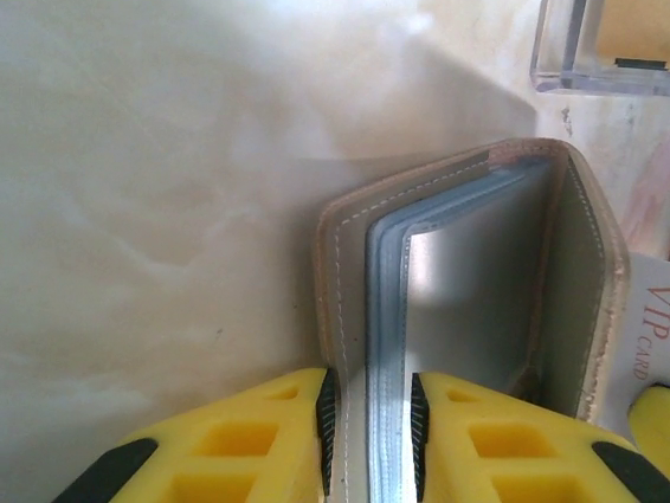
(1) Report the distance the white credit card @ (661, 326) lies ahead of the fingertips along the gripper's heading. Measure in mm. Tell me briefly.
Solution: 26 mm from the fingertips.
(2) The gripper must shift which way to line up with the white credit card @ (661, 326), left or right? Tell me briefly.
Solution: Confirmed: right.
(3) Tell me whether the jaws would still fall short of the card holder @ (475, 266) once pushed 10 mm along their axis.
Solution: Yes
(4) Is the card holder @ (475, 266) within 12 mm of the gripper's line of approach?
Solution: No
